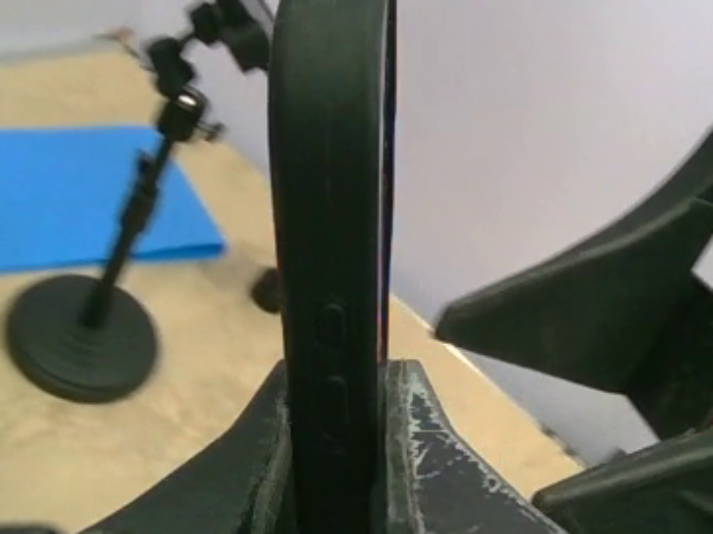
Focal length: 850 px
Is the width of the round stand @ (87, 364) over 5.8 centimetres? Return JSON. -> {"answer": true}
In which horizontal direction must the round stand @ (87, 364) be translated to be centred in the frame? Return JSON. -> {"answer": "right"}
